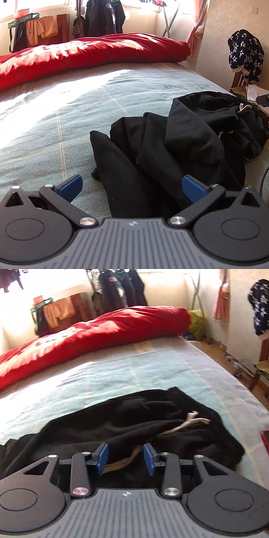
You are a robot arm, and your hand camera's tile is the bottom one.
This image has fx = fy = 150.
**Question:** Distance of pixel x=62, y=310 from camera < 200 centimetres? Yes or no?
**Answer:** Yes

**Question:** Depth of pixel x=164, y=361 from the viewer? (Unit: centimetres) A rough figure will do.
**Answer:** Maybe 54 centimetres.

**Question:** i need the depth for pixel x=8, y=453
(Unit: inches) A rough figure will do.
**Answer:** Pixel x=8, y=453 sits about 10 inches away.

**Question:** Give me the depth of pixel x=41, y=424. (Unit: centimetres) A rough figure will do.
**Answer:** Approximately 38 centimetres.

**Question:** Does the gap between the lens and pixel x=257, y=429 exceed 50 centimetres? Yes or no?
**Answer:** No

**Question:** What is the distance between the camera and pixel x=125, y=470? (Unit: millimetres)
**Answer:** Maybe 243 millimetres.

